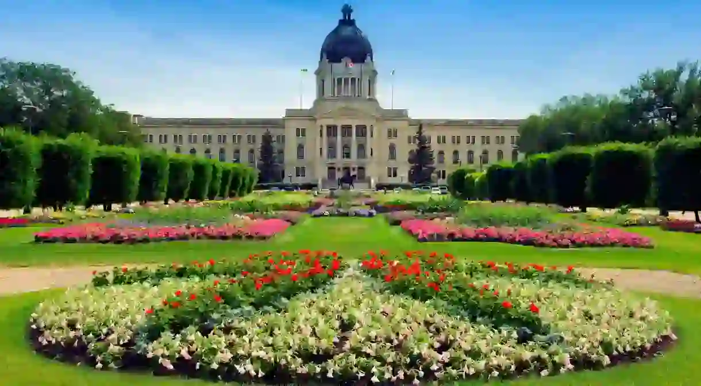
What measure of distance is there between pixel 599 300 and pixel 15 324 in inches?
306

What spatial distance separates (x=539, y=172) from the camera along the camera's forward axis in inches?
1946

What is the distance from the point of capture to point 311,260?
502 inches

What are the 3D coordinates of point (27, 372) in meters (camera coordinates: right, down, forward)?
(-3.23, 1.79, 7.82)

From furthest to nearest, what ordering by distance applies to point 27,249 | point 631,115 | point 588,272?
point 631,115, point 27,249, point 588,272

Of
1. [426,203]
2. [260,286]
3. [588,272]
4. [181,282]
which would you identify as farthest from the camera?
[426,203]

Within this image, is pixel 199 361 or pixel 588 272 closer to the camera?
pixel 199 361

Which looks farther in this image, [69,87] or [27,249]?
[69,87]

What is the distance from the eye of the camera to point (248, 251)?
2053cm

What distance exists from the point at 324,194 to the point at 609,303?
58030mm

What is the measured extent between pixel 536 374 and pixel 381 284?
3533mm

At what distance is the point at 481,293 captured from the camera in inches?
383

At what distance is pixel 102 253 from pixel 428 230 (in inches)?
382

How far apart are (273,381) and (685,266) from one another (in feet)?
43.7

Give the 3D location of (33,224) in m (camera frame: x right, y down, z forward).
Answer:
(-12.23, 1.19, 30.09)

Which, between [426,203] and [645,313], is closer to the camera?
[645,313]

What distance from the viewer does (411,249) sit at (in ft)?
67.7

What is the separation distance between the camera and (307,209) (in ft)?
140

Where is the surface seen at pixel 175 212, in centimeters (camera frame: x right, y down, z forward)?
(-610, 68, 2723)

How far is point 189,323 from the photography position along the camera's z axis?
28.2 ft

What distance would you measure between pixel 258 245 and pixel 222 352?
46.6ft

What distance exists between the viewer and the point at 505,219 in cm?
2608

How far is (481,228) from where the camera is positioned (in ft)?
81.1
